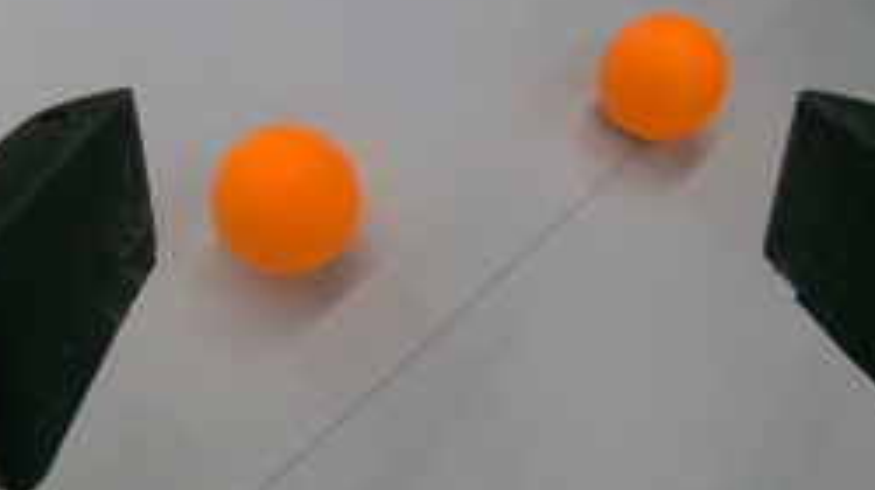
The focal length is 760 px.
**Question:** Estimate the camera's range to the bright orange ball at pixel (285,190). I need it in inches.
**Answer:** approximately 7.5 in

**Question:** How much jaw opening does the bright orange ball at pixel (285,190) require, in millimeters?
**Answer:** approximately 38 mm

